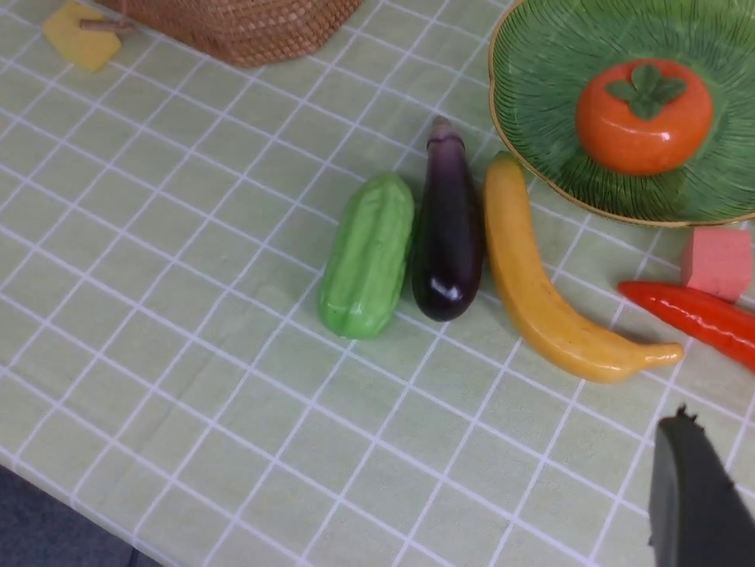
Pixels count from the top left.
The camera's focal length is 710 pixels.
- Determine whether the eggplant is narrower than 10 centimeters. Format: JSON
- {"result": true}
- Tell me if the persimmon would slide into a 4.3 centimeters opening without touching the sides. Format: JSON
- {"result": false}
